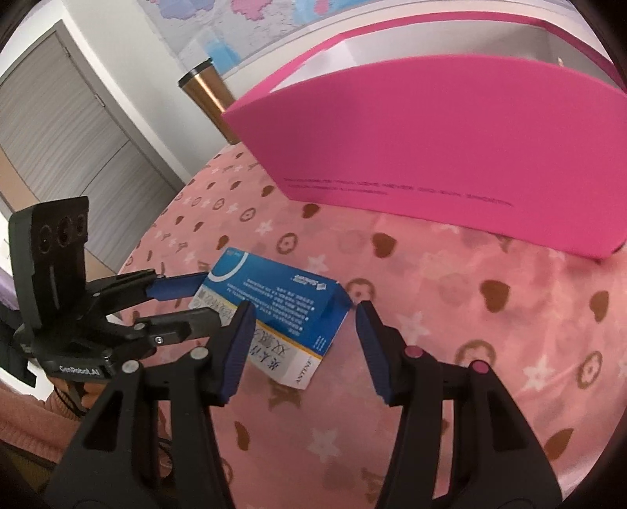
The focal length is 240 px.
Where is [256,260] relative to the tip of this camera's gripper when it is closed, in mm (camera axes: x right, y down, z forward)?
(-32, -27, 27)

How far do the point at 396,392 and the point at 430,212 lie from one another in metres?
0.114

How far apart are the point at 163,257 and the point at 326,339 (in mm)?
274

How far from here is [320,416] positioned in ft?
0.334

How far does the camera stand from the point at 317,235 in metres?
0.185

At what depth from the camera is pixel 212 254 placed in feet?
0.786

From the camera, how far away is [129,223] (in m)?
1.109

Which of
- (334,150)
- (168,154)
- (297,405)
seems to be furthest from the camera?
(168,154)

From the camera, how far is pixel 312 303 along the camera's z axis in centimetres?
11.8

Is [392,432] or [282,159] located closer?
[392,432]

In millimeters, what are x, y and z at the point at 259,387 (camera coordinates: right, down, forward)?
(-27, 86, 127)

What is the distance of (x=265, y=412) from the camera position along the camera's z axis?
0.115 metres

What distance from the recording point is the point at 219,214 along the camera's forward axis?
0.947 ft

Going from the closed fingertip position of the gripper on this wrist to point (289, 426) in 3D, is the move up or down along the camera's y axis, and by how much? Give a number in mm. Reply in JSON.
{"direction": "down", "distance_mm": 61}

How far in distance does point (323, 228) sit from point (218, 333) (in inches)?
4.79

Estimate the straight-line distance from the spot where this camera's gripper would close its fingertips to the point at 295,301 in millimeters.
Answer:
11

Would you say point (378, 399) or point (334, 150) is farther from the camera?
point (334, 150)

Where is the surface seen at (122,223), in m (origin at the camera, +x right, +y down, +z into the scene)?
(-1.021, -0.128, 1.080)

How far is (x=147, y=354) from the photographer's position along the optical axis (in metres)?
0.104

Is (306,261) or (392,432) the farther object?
(306,261)

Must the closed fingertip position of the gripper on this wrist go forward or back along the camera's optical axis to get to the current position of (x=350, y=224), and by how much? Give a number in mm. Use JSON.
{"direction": "forward", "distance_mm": 47}

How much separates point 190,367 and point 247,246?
15.9 cm

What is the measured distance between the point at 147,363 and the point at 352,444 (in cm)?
20.8

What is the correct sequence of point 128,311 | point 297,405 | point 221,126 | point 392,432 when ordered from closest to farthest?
1. point 392,432
2. point 297,405
3. point 128,311
4. point 221,126

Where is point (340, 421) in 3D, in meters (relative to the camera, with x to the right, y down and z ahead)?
(0.018, 0.088, 0.096)

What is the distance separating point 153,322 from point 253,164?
276 mm

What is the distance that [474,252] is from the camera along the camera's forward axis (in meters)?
0.115
